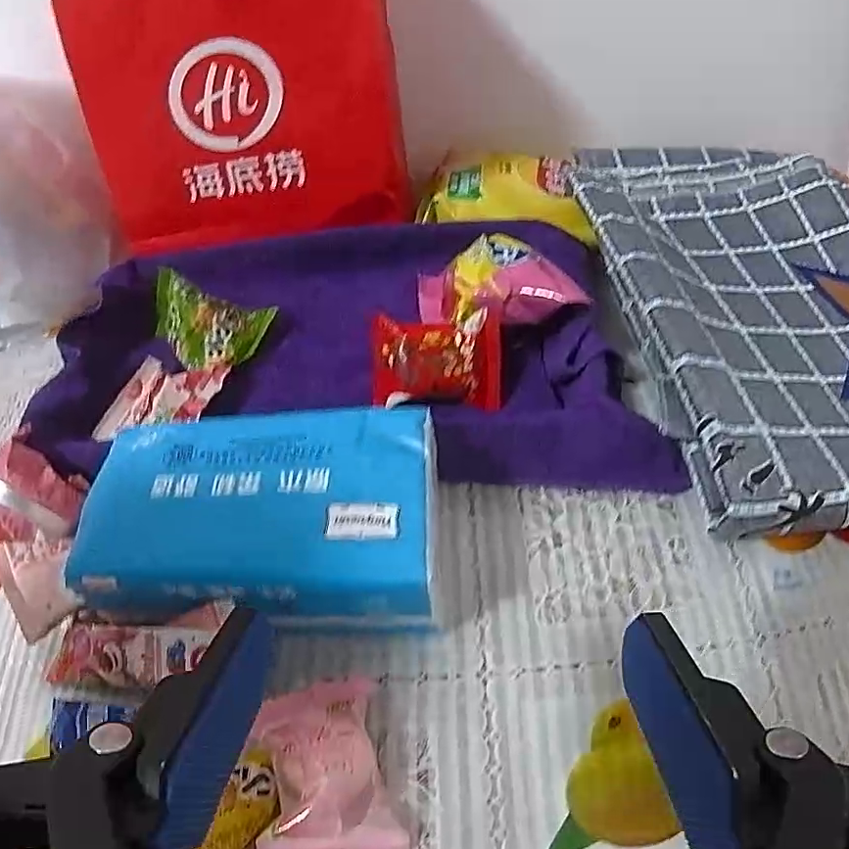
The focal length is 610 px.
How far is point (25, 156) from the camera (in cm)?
33.8
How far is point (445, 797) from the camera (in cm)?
20.2
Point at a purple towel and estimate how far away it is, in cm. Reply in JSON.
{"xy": [561, 427], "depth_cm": 27.6}
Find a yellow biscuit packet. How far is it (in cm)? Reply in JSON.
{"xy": [246, 811], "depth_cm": 18.4}
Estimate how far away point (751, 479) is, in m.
0.246
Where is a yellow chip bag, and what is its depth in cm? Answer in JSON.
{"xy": [495, 188], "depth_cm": 42.5}
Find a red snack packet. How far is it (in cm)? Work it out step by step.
Location: (420, 360)
Endpoints: (373, 363), (499, 360)
Size in pixels = sqrt((499 - 373)^2 + (363 - 360)^2) = 126 px
Real size: about 6.8 cm
Distance from the camera = focal length * real size / size in pixels = 610 * 6.8 / 126 = 32.9 cm
